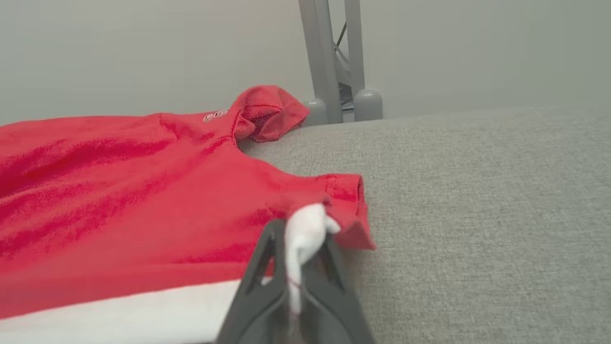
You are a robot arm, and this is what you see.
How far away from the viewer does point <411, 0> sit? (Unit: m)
0.492 metres.
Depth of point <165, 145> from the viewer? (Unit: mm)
280 millimetres.
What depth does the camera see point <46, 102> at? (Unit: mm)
599 millimetres.
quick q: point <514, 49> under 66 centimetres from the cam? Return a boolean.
True
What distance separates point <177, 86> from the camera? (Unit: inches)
22.5 inches.
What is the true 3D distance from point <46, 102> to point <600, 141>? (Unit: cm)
66.5 centimetres.
